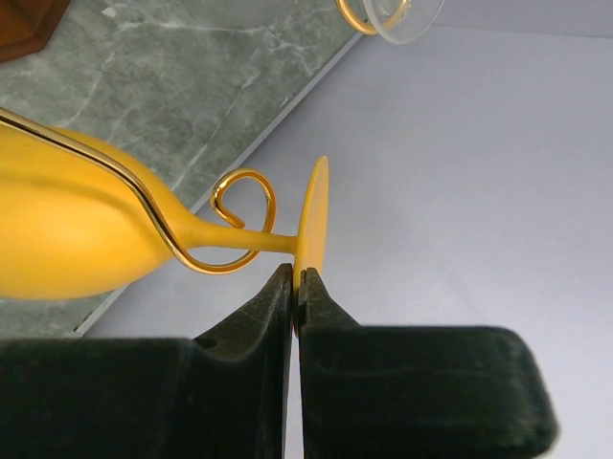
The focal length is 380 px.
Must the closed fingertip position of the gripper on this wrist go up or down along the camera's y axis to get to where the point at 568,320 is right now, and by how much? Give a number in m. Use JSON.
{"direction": "down", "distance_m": 0.057}

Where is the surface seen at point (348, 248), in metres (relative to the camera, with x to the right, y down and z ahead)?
(0.037, 0.023, 0.401)

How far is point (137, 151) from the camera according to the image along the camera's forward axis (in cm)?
38.2

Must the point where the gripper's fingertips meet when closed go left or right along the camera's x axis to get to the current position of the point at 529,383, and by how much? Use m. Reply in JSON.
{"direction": "right", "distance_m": 0.022}

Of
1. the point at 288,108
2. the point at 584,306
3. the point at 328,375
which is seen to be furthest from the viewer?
the point at 288,108

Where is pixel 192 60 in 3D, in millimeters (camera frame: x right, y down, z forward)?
(-124, -171, 385)

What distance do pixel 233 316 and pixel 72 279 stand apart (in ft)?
0.338

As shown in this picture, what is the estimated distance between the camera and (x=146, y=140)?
0.383 metres

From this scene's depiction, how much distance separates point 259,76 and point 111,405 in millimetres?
465

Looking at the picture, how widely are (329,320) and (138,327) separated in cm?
42.1

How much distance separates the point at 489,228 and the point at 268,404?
0.346 m

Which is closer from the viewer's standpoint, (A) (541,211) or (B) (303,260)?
(B) (303,260)

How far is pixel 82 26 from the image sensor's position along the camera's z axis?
30.8 cm

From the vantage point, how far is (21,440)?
1.12 inches

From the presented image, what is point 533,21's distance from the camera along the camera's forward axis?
1.516ft

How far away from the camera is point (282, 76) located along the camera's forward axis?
18.65 inches

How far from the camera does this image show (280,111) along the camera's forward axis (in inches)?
19.69

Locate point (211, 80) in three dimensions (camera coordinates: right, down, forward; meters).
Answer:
(-0.112, -0.160, 0.409)

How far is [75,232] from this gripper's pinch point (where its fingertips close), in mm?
92

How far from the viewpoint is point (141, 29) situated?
0.340 m

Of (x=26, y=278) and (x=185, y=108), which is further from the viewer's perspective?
(x=185, y=108)

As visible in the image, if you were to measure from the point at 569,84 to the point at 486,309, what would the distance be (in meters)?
0.281

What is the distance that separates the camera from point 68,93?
31.9cm

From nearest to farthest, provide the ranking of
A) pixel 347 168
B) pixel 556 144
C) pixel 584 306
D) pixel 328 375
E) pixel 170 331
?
pixel 328 375
pixel 584 306
pixel 556 144
pixel 170 331
pixel 347 168

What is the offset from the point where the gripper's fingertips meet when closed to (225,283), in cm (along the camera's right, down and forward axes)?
(-9.8, 4.8, 28.1)

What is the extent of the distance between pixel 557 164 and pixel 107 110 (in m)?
0.434

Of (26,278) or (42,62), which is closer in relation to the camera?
(26,278)
